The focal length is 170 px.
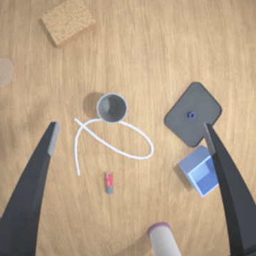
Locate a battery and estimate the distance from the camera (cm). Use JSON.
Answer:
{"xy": [109, 183], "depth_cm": 49.0}

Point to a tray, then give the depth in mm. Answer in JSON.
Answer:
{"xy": [201, 110], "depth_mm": 496}

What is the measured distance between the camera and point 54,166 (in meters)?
0.483

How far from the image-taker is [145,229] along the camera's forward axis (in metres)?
0.574

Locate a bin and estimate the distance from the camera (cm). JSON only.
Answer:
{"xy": [201, 173], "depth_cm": 54.4}

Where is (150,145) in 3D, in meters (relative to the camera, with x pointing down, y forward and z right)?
(0.051, 0.498, 0.065)

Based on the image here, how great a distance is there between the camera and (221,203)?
596 mm

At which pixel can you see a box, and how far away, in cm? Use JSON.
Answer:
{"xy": [68, 21], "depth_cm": 36.4}

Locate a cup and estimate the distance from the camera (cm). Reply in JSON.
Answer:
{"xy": [112, 108], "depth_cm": 46.3}

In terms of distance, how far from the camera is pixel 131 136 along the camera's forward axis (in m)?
0.490

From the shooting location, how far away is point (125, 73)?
1.481ft

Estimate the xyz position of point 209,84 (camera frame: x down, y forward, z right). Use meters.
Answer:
(-0.131, 0.485, 0.251)

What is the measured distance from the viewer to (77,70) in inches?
17.10

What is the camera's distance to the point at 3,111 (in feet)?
1.407

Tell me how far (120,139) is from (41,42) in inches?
14.10

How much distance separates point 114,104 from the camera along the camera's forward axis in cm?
46.1

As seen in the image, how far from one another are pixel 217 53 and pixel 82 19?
416 mm

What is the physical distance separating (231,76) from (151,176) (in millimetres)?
417

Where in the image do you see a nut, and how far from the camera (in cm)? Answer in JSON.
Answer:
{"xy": [189, 115], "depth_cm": 48.4}

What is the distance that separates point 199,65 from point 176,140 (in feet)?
0.782
